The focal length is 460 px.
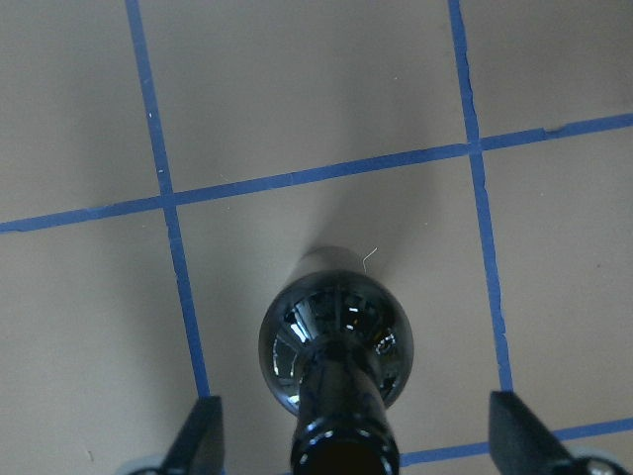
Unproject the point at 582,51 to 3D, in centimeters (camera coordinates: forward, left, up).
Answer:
(34.5, -19.7, 13.8)

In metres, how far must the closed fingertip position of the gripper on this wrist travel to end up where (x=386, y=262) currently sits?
0.206

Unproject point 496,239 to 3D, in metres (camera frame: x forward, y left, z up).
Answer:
(0.356, -0.135, -0.004)

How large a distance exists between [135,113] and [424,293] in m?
0.266

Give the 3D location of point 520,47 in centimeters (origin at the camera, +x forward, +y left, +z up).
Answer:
(34.5, -15.0, 14.1)

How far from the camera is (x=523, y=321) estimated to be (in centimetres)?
36.1

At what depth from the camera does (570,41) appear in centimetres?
34.4

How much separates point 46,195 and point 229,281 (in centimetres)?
15.9

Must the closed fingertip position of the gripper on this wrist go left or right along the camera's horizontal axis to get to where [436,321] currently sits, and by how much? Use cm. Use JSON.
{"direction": "right", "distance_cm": 7.9}

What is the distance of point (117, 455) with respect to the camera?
37.4 cm

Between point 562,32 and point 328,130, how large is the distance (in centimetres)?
19.1

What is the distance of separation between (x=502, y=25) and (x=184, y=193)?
0.902ft

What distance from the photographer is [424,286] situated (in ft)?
1.179

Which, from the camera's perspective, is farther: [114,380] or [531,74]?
[114,380]

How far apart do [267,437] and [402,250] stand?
0.187 m

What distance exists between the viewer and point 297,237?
358 millimetres

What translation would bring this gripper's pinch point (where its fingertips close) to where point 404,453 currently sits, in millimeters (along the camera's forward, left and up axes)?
(211, -55, -118)

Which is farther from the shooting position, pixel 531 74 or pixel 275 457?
pixel 275 457

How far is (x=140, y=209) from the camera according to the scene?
359 millimetres

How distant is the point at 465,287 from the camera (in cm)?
35.9

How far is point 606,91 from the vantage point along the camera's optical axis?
0.347 m

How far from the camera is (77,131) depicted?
1.165ft

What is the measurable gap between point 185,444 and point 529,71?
1.142 feet

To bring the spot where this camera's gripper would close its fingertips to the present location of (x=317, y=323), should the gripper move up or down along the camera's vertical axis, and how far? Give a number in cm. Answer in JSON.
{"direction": "up", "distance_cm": 2.2}
